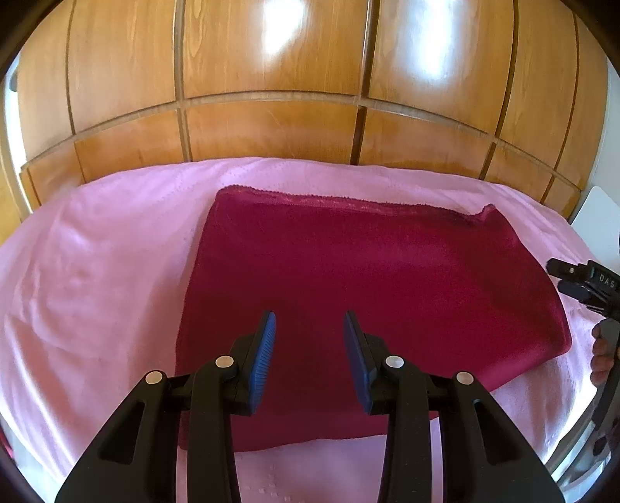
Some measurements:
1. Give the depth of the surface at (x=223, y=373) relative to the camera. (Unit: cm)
6.9
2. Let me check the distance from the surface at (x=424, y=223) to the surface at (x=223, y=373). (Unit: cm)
26.3
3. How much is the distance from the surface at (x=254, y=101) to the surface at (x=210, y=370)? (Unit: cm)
49.0
